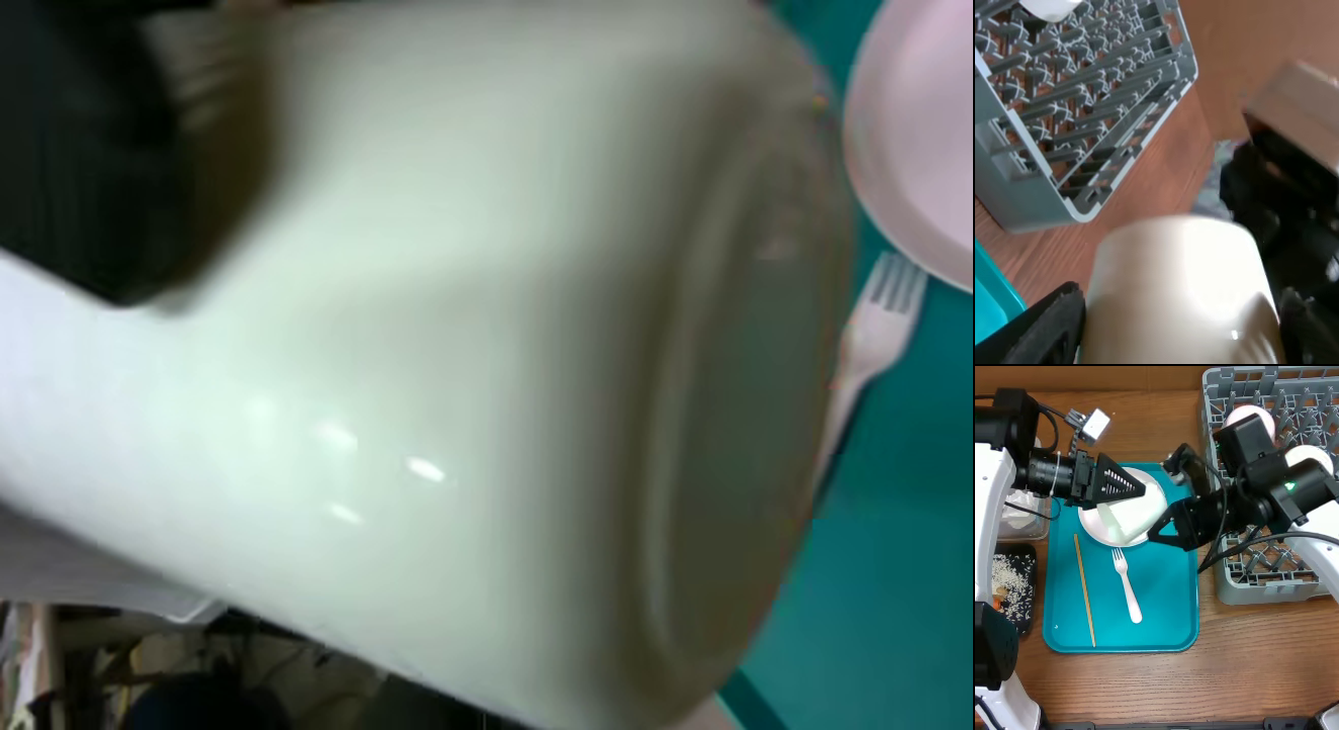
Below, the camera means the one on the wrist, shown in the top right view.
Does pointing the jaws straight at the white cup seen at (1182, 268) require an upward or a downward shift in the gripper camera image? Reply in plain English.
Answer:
Looks like up.
